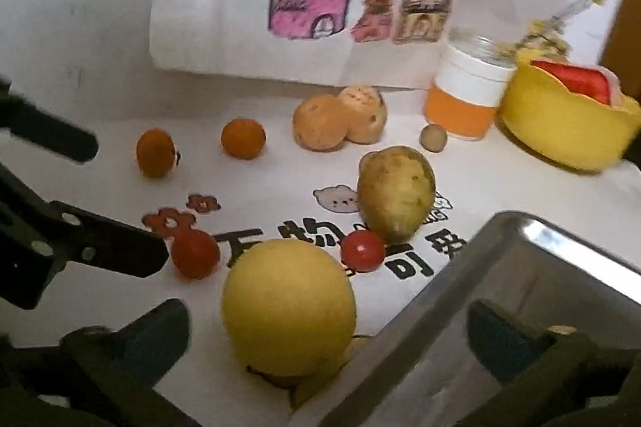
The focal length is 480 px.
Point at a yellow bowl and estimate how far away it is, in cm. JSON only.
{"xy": [571, 128], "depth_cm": 46.6}
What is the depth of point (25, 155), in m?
0.28
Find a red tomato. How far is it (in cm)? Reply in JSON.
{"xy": [194, 254], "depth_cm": 22.8}
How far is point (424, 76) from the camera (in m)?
0.52
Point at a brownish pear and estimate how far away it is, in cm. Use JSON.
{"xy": [395, 191], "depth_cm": 29.1}
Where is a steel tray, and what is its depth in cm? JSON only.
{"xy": [578, 280], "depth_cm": 31.8}
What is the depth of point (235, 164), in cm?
34.3
